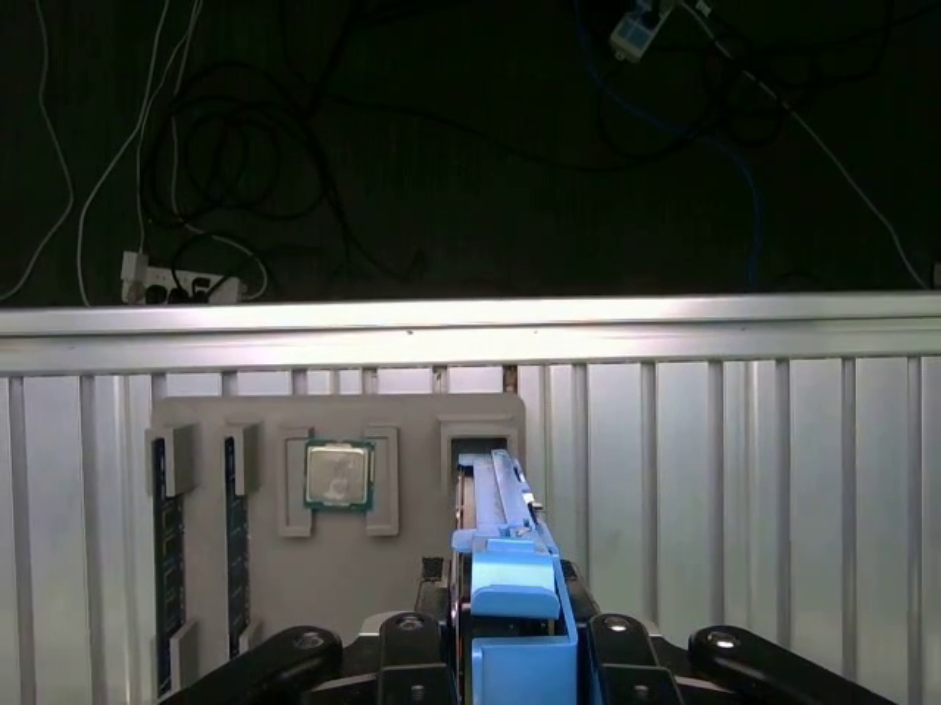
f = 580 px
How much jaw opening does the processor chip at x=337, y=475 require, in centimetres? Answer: around 3.6 cm
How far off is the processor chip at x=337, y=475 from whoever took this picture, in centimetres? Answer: around 31.1 cm
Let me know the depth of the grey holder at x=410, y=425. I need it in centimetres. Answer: around 32.1 cm
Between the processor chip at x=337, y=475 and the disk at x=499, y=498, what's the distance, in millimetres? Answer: around 150 mm
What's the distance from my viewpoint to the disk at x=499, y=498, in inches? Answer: around 7.3 in
